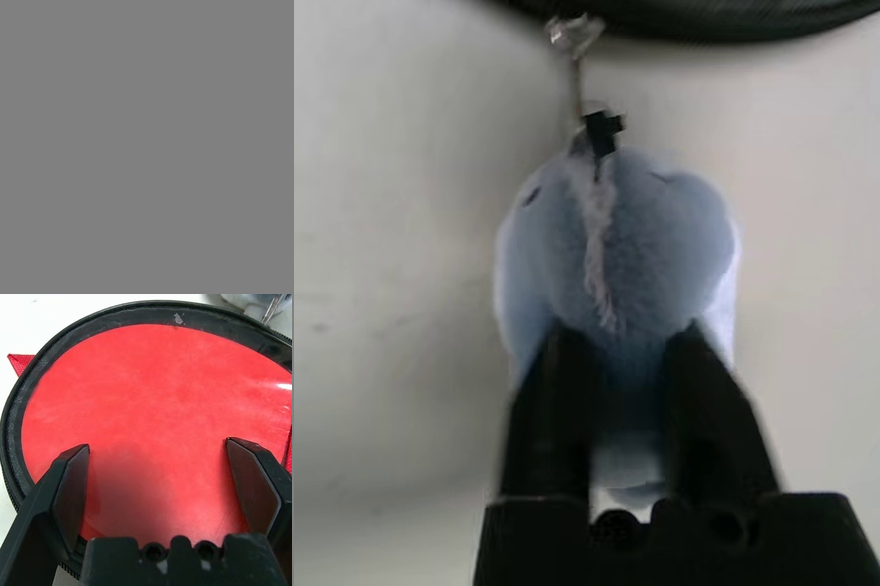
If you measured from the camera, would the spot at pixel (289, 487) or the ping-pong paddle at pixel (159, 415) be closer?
The spot at pixel (289, 487) is in front.
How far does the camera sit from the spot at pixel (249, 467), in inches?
3.8 inches.
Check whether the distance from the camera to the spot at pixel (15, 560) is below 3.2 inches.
Yes
